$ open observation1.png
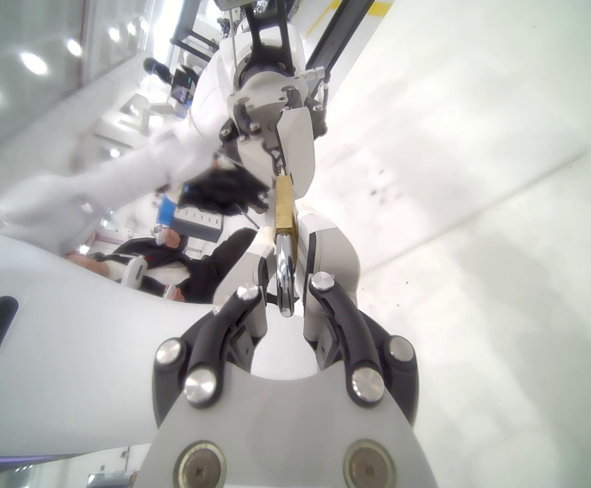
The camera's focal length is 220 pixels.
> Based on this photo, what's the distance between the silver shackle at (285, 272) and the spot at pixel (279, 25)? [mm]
233
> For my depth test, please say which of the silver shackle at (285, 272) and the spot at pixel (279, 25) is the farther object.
spot at pixel (279, 25)
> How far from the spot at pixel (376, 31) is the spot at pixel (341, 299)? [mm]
600
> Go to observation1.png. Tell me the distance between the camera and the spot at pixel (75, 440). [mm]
224
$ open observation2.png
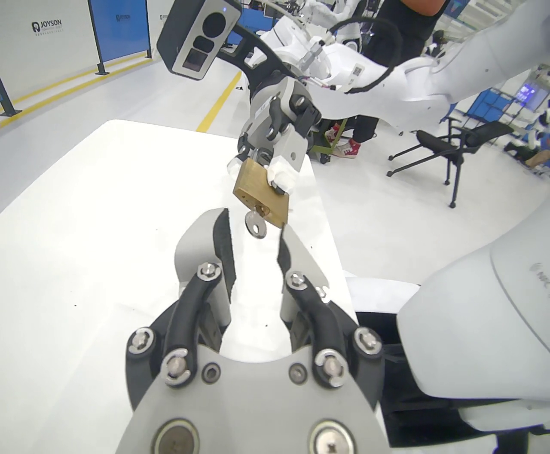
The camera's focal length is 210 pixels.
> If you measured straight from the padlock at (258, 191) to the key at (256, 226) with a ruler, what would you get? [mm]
24
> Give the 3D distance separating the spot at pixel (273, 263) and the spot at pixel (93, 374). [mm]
262
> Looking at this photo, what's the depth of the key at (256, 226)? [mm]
127
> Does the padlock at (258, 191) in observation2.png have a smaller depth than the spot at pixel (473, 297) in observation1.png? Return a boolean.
true
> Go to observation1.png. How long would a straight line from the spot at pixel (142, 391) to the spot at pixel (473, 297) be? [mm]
393
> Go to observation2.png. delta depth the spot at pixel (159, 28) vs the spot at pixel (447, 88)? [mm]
2891
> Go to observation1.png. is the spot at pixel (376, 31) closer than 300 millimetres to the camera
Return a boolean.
false
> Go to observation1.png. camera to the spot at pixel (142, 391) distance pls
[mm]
268
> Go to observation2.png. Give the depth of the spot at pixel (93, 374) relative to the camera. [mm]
202
